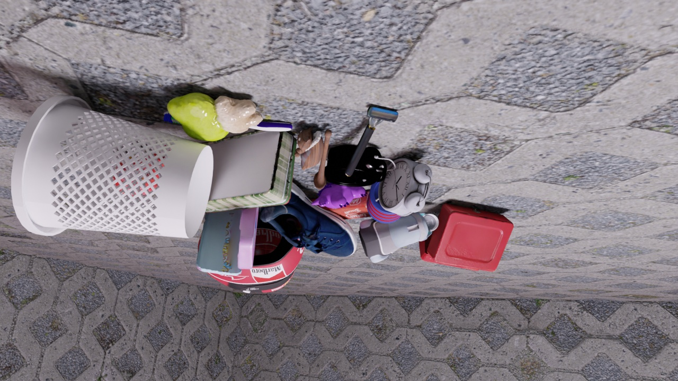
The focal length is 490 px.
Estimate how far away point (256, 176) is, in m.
0.746
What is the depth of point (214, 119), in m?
0.636
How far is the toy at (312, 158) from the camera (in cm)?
73.3
